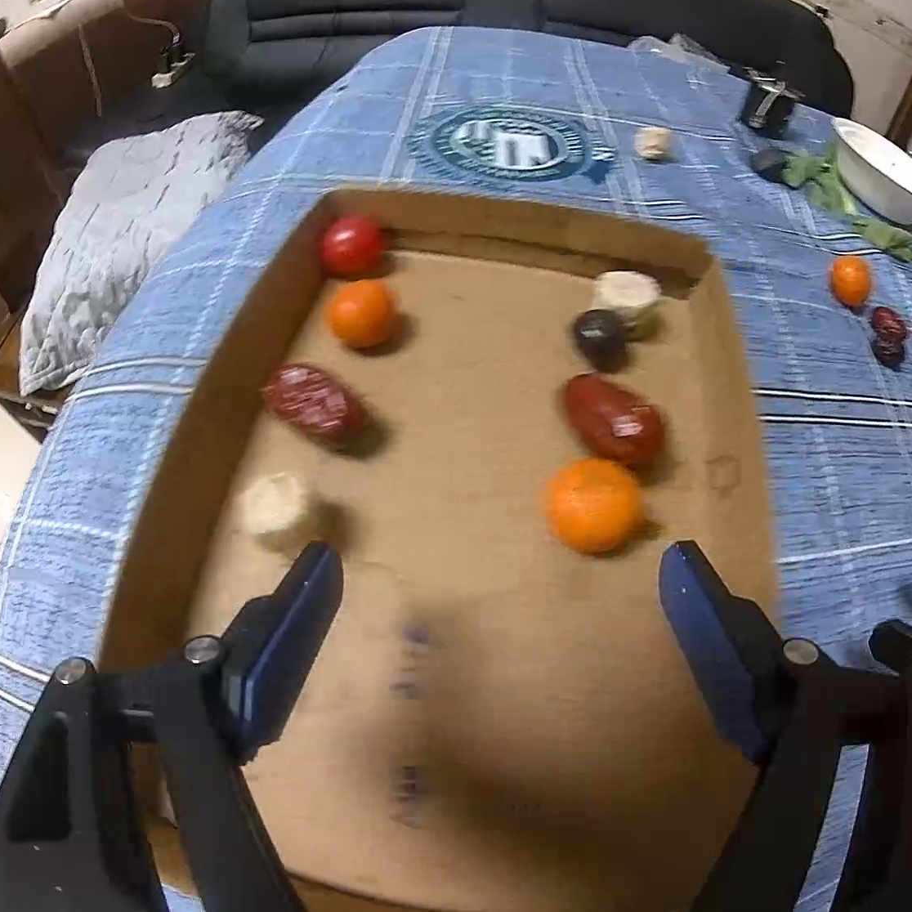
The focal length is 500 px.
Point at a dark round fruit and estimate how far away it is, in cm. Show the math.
Pixel: (599, 331)
Edges: (574, 343), (625, 338)
Size in pixels = sqrt((625 - 574)**2 + (343 - 338)**2) = 51 px
True size ~ 2.3 cm
Depth = focal length * true size / size in pixels = 500 * 2.3 / 51 = 22.5 cm
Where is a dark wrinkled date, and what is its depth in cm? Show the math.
Pixel: (300, 393)
Edges: (300, 430), (335, 377)
Size in pixels = sqrt((335 - 300)**2 + (430 - 377)**2) = 64 px
True size ~ 2.3 cm
Depth = focal length * true size / size in pixels = 500 * 2.3 / 64 = 18.0 cm
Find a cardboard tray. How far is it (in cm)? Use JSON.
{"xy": [499, 736], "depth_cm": 13.6}
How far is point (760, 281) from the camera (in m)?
0.271
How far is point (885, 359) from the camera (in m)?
0.242
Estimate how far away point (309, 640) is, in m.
0.086
